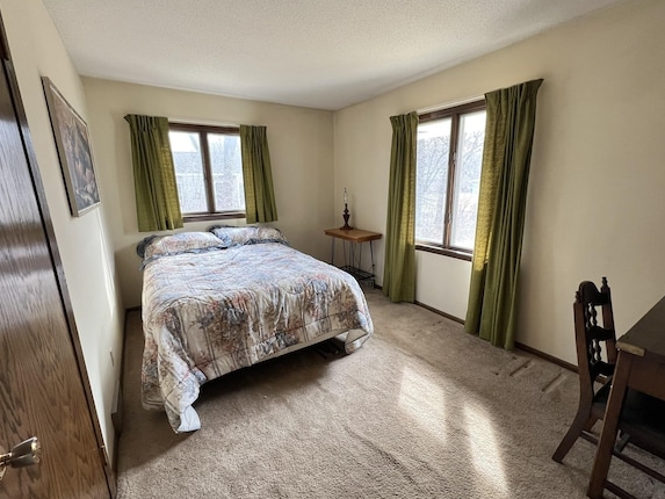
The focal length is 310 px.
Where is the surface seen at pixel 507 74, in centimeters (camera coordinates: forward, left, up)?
(237, -136, 135)

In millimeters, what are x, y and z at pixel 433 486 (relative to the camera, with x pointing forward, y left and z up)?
(1416, -475, -1114)

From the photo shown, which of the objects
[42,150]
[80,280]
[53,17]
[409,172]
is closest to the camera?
[42,150]

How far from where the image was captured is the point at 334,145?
449 centimetres

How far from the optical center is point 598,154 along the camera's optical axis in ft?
6.49

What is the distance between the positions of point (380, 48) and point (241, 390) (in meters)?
2.73

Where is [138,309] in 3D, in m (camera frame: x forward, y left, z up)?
(3.53, 2.22, -0.69)

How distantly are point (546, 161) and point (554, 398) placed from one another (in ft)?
5.35

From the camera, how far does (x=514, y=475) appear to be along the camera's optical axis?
1.46 m

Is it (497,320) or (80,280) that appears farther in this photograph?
(497,320)

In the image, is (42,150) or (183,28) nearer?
(42,150)

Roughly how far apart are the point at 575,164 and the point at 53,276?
9.40 ft

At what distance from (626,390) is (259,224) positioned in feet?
12.2

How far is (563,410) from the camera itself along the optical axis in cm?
185

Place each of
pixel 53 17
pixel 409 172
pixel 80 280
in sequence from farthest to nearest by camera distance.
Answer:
1. pixel 409 172
2. pixel 53 17
3. pixel 80 280

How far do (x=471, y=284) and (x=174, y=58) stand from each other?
317 cm

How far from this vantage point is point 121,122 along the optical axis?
126 inches

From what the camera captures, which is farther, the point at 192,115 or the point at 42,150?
the point at 192,115

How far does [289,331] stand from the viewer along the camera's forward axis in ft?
7.32

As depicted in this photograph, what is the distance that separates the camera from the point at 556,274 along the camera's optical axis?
7.42 feet

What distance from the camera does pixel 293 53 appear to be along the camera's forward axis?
8.07ft

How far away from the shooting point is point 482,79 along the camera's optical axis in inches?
100

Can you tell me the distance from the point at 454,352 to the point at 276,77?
3.00 meters
